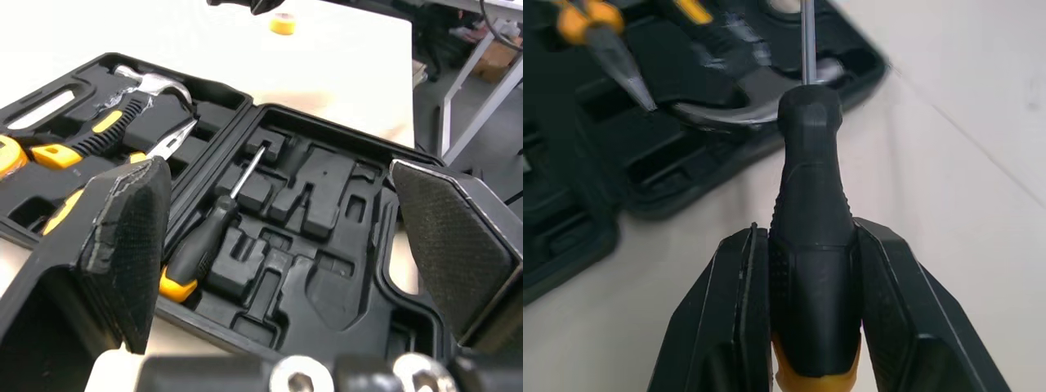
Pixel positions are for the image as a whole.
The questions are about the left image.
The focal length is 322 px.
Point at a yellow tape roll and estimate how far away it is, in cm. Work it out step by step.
Location: (281, 23)
Edge pixels: (270, 23), (296, 23)
Apparent size = 296 - 270 = 26 px
Physical size ≈ 4.6 cm
Distance = focal length · physical size / apparent size = 322 · 4.6 / 26 = 57.0 cm
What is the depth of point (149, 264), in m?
0.076
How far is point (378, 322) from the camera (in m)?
0.193
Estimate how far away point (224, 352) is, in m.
0.183
